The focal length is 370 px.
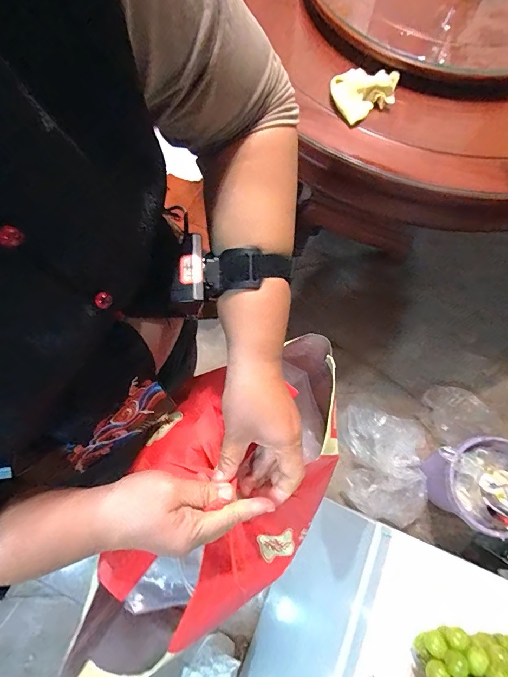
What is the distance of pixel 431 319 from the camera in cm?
147.3

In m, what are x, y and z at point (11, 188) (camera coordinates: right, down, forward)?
(-0.167, -0.103, 0.253)

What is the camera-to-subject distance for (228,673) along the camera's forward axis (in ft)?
2.88

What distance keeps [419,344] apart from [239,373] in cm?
128.3

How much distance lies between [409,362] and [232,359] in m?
1.22

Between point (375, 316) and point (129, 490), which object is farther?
point (375, 316)

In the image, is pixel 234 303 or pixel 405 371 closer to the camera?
pixel 234 303

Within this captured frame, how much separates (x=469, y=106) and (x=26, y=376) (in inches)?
36.93

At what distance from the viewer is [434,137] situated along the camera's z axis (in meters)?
0.75

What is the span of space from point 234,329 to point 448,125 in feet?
2.48

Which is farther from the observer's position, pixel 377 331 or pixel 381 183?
pixel 377 331

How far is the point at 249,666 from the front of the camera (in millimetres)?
988

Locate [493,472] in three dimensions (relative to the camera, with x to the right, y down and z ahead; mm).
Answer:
(662, 369, 1017)

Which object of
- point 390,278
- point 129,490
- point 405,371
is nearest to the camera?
point 129,490

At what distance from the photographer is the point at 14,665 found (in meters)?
1.12

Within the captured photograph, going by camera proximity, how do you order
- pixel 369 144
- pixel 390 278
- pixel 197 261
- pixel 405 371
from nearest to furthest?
pixel 197 261 < pixel 369 144 < pixel 405 371 < pixel 390 278

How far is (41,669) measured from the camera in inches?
43.88

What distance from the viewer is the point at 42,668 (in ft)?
3.66

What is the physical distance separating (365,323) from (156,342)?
118.0 centimetres

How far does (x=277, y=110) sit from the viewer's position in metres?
0.31

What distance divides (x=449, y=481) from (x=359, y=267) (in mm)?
839

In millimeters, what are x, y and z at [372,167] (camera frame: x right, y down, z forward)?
(230, -330, 710)

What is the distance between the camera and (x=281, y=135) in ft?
1.04
